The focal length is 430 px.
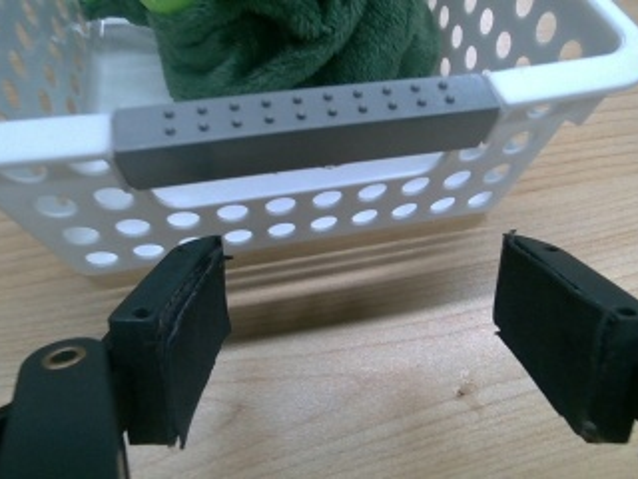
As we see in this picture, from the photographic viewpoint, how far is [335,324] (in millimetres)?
143

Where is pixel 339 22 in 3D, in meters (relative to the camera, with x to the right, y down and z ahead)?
(0.007, -0.072, 0.143)

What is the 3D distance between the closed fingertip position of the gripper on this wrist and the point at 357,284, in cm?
3.9

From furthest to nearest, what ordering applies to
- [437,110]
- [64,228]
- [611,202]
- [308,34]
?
[611,202], [308,34], [64,228], [437,110]

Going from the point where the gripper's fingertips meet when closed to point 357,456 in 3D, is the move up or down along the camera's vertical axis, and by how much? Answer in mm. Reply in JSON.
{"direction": "down", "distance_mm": 54}

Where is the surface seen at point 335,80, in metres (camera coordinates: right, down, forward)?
(0.006, -0.057, 0.157)

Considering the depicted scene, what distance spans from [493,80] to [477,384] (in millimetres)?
90

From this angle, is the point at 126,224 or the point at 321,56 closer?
the point at 126,224

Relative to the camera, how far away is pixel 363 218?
0.146 m

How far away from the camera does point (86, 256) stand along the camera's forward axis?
0.431 feet

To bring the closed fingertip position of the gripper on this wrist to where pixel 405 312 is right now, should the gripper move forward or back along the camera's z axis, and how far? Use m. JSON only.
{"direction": "forward", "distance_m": 0.033}

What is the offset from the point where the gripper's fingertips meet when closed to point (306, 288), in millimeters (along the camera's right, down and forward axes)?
(-14, 9, 36)

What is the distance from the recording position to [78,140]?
8.1 cm

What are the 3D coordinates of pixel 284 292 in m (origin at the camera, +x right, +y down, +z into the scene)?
(-0.012, 0.018, 0.149)

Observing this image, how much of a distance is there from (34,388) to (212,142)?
0.163 feet

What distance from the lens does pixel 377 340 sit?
0.462 feet

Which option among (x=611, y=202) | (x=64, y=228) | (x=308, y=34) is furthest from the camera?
(x=611, y=202)

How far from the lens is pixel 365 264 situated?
0.510 feet

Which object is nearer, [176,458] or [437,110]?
[437,110]

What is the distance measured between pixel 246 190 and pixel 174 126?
8.4cm

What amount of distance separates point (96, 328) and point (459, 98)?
12.6 cm

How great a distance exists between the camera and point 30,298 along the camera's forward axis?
0.469 feet

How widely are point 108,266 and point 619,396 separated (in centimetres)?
13.5

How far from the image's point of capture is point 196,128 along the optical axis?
3.30 inches

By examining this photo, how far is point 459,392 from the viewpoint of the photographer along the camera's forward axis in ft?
0.437

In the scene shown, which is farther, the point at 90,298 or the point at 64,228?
the point at 90,298
